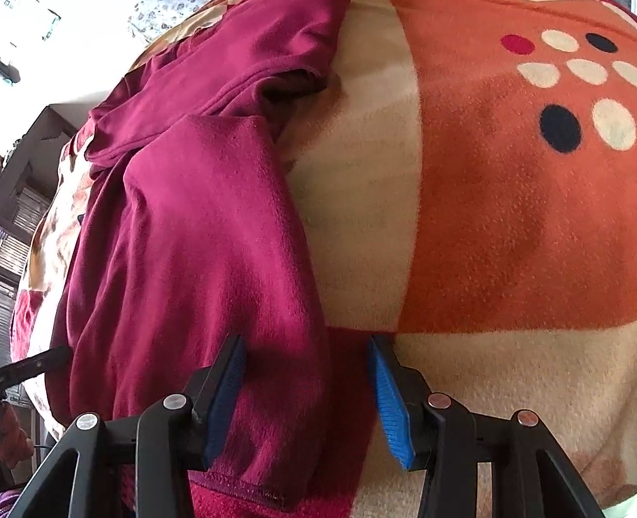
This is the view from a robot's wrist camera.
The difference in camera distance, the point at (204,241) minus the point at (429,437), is 9.8 centimetres.
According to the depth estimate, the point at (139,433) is 5.9 centimetres from the camera.
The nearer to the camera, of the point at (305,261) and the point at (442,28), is the point at (305,261).
